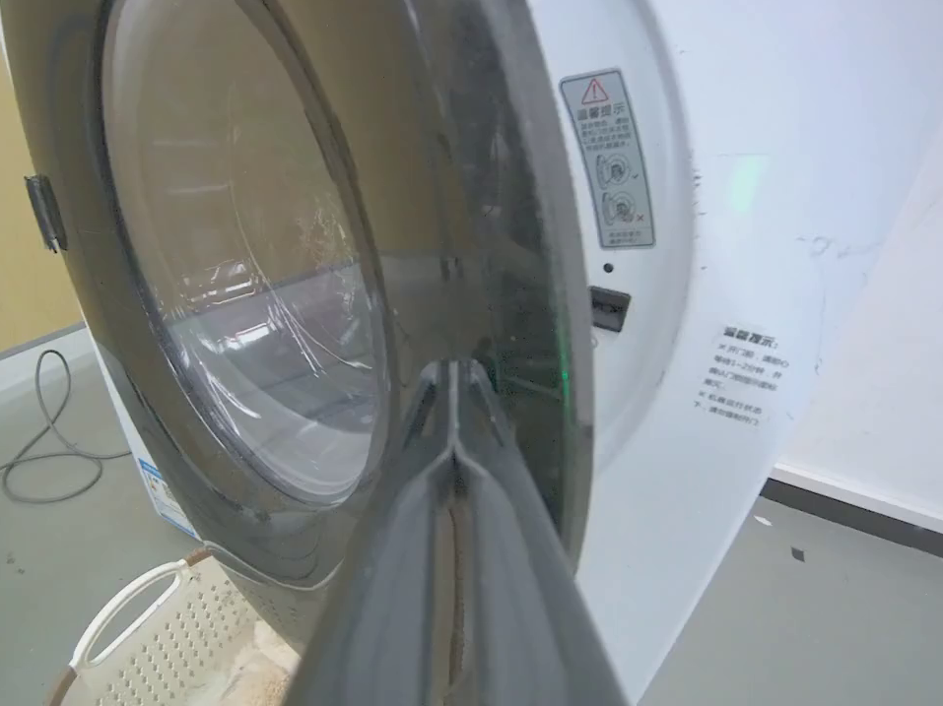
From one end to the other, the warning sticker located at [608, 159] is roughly 8.2cm.
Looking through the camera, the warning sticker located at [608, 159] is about 22.3cm away.
